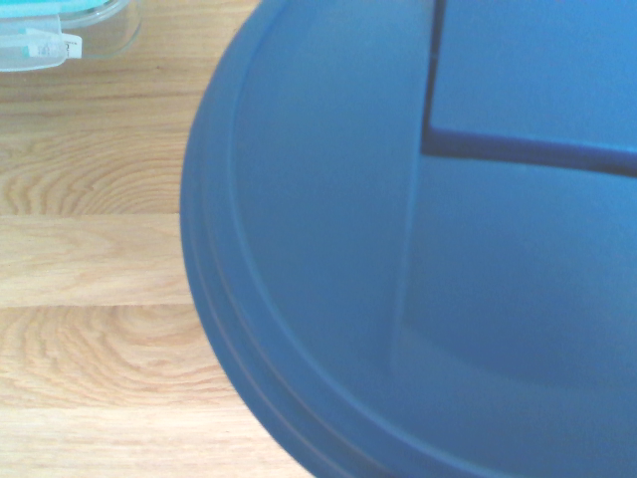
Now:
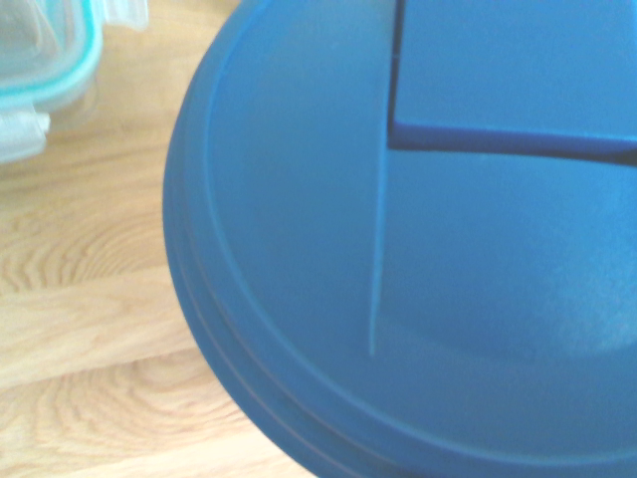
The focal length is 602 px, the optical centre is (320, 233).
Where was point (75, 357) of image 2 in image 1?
[55, 290]
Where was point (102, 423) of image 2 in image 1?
[66, 364]
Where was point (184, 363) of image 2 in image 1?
[165, 319]
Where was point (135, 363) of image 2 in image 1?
[115, 309]
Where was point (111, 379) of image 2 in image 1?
[86, 321]
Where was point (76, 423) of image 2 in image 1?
[40, 359]
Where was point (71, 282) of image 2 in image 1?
[70, 213]
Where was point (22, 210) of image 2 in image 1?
[40, 134]
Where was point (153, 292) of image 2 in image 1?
[150, 238]
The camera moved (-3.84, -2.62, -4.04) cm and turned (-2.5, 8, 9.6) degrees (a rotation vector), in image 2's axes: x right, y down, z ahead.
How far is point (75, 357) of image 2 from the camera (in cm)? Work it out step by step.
Match in image 1: (55, 290)
Lens distortion: small
With the camera's turn undone = (55, 290) rotated by (2.5, -8, -9.6) degrees = (-38, 321)
Parallax in x = -38 - 75 = -113 px
Pixels from centre = -38 - 320 = -358 px
Depth = (focal length * move right - pixels from centre * move ahead) / parallax = (602 * (-3.84) - (-358) * (-4.04)) / (-113) = (-2311.68 - 1446.32) / (-113) = -3758 / (-113) = 33.3 cm
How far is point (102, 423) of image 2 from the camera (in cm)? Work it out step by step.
Match in image 1: (66, 364)
Lens distortion: small
With the camera's turn undone = (66, 364) rotated by (2.5, -8, -9.6) degrees = (-11, 395)
Parallax in x = -11 - 102 = -113 px
Pixels from centre = -11 - 320 = -331 px
Depth = (focal length * move right - pixels from centre * move ahead) / parallax = (602 * (-3.84) - (-331) * (-4.04)) / (-113) = (-2311.68 - 1337.24) / (-113) = -3648.92 / (-113) = 32.3 cm
